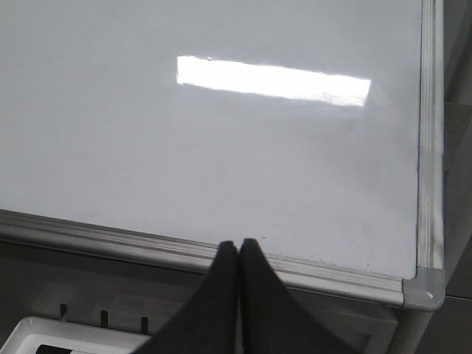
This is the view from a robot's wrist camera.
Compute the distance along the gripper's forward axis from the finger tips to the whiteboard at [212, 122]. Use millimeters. Roughly 197 mm.
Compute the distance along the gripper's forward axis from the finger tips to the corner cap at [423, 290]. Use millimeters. Roughly 116 mm.
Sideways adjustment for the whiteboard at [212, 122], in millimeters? Left by 20 mm.
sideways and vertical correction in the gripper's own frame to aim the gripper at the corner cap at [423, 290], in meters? Right by 0.135 m / down by 0.105 m.
